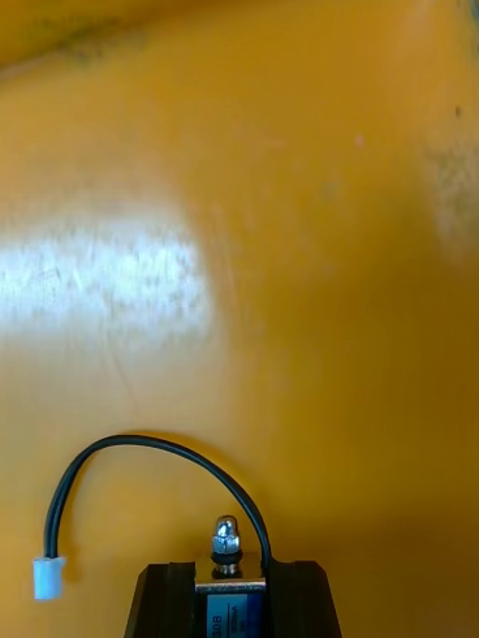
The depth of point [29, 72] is 0.11 m.
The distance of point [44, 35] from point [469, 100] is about 0.09 m.
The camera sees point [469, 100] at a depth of 0.11 m.
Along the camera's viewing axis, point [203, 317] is 0.11 m out.
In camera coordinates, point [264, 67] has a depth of 0.11 m.
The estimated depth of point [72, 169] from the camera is 0.11 m.
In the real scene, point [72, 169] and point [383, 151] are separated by 0.07 m, point to point.
